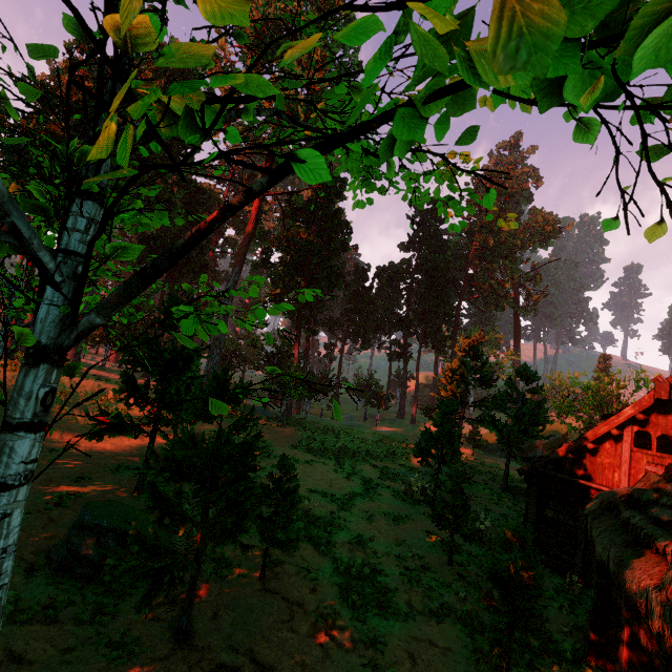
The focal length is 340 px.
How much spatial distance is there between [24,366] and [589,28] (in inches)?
201

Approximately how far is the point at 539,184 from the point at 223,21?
7641 centimetres

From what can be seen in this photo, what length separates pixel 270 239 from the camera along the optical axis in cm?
3653

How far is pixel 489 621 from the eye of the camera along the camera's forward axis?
33.2 feet

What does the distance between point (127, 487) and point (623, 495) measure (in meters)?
17.9

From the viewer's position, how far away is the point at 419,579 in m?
11.7

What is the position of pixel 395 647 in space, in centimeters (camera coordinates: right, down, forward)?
(152, 800, 863)

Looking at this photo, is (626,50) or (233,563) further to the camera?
(233,563)

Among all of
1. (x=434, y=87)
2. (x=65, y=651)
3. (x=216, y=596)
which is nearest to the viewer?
(x=434, y=87)

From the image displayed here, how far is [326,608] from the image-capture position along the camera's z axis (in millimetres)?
9562

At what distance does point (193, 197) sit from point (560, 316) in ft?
262

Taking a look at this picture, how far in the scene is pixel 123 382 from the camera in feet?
47.9

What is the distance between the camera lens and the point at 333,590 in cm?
1041

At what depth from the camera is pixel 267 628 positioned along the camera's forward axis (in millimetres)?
8547

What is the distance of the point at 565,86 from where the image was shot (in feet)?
7.51

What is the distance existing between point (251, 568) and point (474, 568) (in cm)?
856

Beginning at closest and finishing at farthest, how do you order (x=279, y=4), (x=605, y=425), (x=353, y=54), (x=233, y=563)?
(x=233, y=563) → (x=605, y=425) → (x=279, y=4) → (x=353, y=54)

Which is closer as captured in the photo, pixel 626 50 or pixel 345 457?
pixel 626 50

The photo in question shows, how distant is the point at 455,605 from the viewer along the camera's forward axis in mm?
10672

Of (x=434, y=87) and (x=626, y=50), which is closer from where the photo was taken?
(x=626, y=50)

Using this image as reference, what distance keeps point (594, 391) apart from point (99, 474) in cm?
3278

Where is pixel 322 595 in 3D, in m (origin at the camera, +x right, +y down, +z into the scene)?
(-0.39, 7.80, 10.09)

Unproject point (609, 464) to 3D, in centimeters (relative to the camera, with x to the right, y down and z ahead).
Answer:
(1057, 497, 1298)
